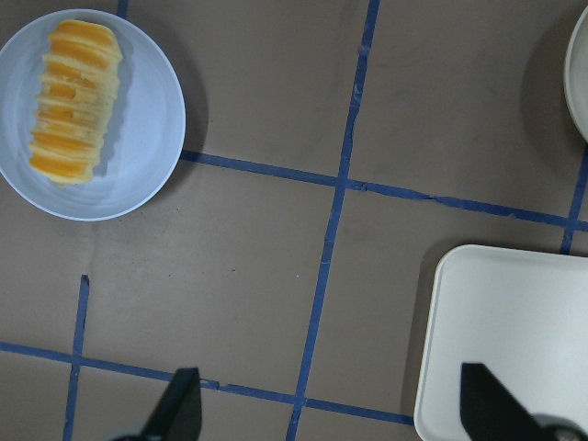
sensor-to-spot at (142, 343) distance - 45.5 centimeters.
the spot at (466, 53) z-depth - 41.4 centimeters.
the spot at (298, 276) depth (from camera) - 44.3 centimeters.
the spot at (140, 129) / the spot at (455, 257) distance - 34.3 centimeters.
